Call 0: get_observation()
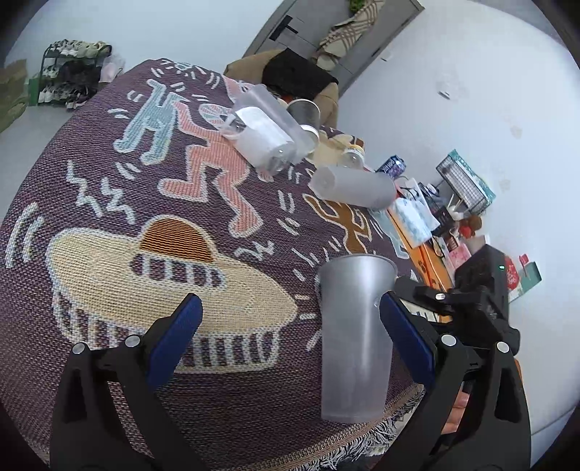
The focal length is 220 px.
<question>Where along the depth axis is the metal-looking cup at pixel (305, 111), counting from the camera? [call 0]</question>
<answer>44.9 centimeters.</answer>
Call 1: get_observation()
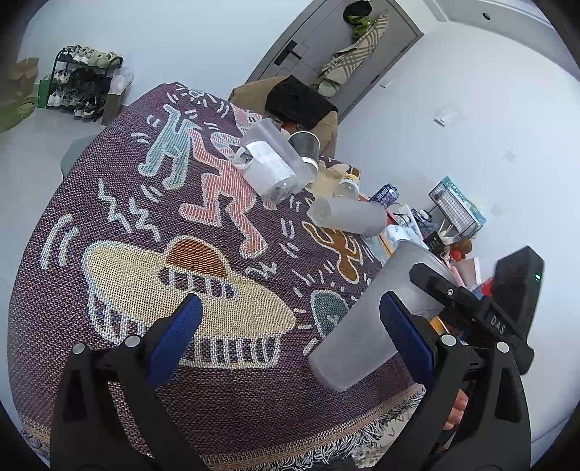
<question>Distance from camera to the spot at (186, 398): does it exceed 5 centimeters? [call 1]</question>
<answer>Yes.</answer>
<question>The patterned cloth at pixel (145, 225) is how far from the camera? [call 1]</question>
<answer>20.3 centimeters.</answer>
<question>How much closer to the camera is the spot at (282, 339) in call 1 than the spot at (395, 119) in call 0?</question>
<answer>98.3 centimeters.</answer>
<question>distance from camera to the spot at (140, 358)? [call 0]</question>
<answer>5.9 centimeters.</answer>
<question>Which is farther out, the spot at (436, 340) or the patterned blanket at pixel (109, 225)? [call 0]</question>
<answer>The patterned blanket at pixel (109, 225).</answer>
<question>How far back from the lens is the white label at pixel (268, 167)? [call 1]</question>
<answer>33.7 centimeters.</answer>
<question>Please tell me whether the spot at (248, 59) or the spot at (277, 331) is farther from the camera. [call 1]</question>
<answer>The spot at (248, 59).</answer>
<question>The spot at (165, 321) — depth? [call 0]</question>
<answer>8.1 centimeters.</answer>
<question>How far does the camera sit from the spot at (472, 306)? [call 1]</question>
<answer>12.3 centimeters.</answer>
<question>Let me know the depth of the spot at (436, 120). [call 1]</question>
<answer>105.5 centimeters.</answer>
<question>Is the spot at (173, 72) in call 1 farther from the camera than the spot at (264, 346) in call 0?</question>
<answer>Yes.</answer>
